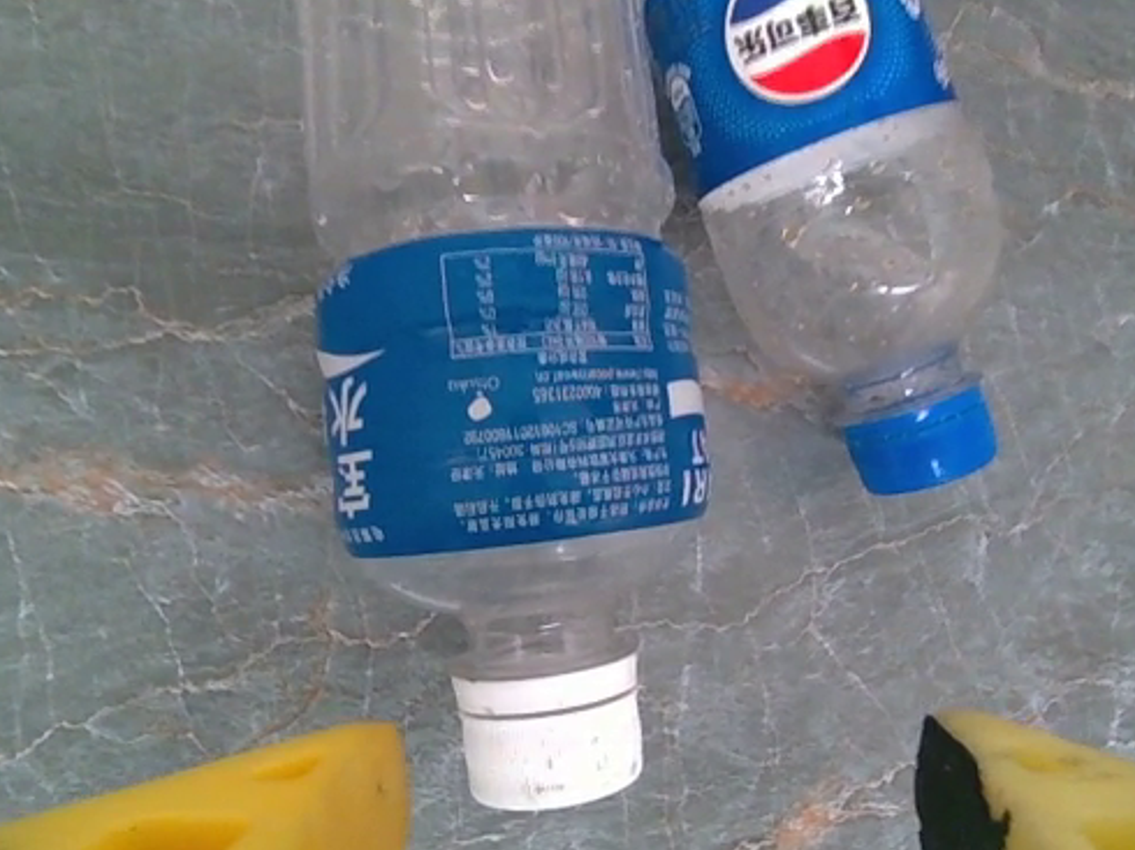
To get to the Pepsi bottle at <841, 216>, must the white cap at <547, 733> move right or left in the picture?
Right
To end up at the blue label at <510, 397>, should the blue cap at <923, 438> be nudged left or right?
Left
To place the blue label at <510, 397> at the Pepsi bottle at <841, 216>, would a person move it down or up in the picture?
Up
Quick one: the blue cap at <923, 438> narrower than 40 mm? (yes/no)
Yes
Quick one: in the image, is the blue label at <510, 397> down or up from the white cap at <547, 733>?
Up
